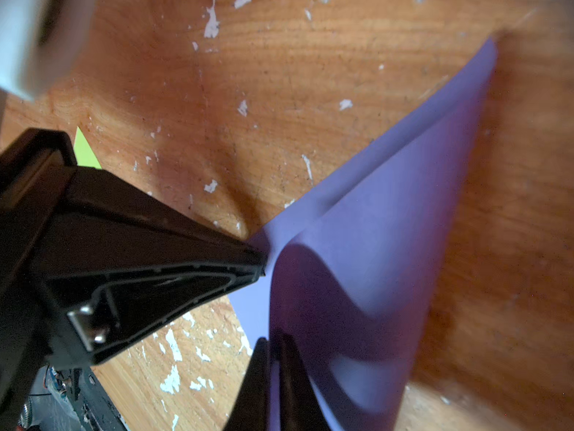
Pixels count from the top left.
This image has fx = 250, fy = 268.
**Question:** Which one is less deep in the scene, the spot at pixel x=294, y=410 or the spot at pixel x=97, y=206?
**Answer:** the spot at pixel x=294, y=410

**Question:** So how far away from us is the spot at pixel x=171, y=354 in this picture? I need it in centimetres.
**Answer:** 18.6 centimetres

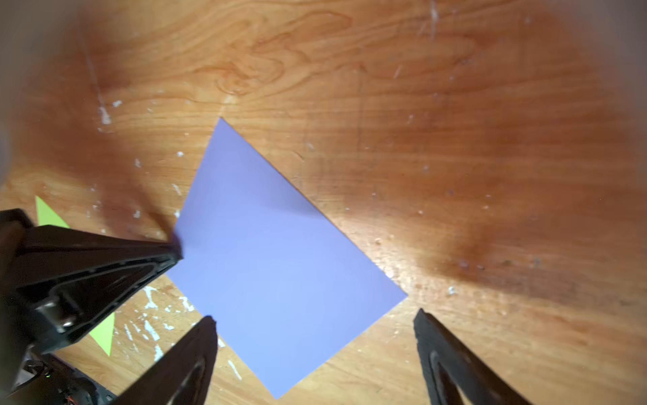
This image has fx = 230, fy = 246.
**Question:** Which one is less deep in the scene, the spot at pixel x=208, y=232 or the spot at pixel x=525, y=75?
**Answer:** the spot at pixel x=525, y=75

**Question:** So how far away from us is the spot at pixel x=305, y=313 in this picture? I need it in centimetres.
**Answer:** 15.1 centimetres

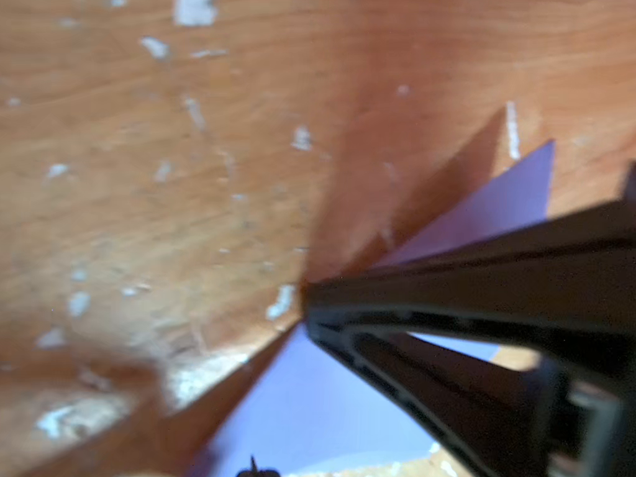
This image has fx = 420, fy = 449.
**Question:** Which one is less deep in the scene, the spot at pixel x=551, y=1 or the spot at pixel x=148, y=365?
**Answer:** the spot at pixel x=148, y=365

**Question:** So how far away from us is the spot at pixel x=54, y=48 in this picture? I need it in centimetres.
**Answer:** 7.4 centimetres

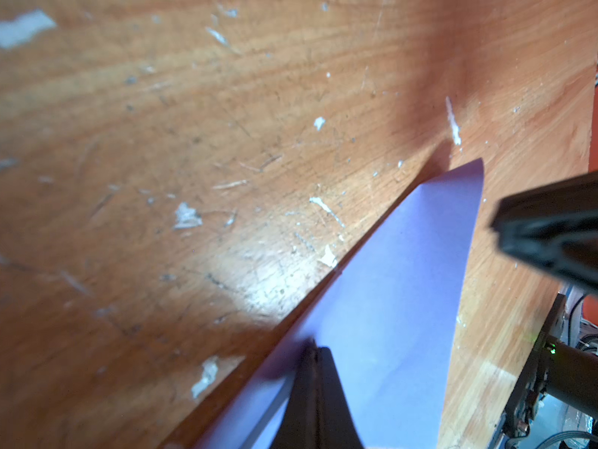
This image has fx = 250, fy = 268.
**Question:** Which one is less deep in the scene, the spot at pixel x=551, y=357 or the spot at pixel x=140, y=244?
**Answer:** the spot at pixel x=140, y=244

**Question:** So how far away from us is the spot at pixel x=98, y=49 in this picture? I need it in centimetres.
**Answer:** 5.5 centimetres

